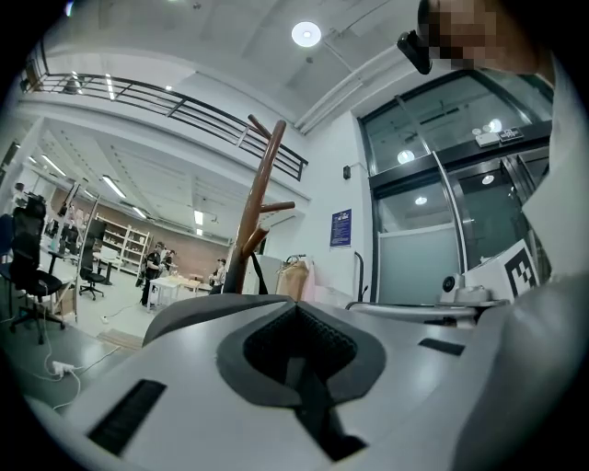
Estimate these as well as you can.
In camera coordinates, point x=282, y=111 has a depth of 2.75 m.
In camera coordinates, point x=392, y=256 has a depth of 1.42 m.
In camera coordinates, point x=241, y=178 has a depth of 1.78 m.
In camera coordinates, point x=182, y=200 has a depth of 2.81 m.
In camera coordinates, the rack near x=252, y=216 has a depth of 0.27 m.
In camera coordinates, point x=261, y=265 has a depth of 2.29 m.
The camera is separated from point x=373, y=297 by 1.37 m.
